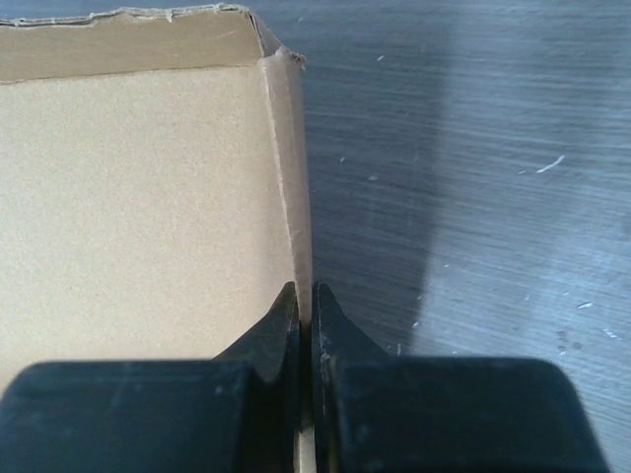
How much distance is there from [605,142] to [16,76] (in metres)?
0.26

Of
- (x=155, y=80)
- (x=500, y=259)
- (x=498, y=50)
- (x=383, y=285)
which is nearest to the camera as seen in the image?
(x=155, y=80)

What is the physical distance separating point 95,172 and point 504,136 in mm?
191

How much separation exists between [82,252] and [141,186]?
0.155 feet

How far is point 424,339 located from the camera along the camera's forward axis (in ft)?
0.76

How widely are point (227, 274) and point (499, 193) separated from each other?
0.14 metres

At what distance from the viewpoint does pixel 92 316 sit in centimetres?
19.0

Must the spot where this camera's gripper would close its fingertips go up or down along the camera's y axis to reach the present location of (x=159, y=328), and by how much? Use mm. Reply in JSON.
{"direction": "down", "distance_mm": 25}

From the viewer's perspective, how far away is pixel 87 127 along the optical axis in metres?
0.16

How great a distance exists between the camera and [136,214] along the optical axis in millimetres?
166

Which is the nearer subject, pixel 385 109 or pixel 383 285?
pixel 385 109

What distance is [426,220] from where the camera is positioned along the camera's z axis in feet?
0.71

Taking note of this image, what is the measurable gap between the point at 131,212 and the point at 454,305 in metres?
0.17

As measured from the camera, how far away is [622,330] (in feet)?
0.62

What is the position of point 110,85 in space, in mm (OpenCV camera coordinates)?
(-78, -61, 150)

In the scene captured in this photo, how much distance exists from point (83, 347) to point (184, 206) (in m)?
0.10

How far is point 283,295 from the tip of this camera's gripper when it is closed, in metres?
0.02

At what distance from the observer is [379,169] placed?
0.724ft

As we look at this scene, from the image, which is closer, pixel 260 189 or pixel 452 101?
pixel 260 189

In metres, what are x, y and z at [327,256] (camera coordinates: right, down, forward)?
(0.011, 0.010, 0.247)

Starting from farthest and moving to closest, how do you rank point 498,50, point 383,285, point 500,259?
point 383,285, point 500,259, point 498,50

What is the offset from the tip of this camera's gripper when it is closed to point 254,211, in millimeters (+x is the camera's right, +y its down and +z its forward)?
(-20, -30, 8)

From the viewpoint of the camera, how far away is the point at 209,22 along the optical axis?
0.13 meters

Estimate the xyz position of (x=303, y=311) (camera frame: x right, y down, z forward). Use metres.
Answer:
(-0.002, 0.021, 0.116)

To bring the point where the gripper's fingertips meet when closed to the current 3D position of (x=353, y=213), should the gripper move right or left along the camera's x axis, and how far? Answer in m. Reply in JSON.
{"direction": "right", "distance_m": 0.028}

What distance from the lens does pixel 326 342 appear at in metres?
0.09

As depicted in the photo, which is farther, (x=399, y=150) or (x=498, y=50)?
(x=399, y=150)
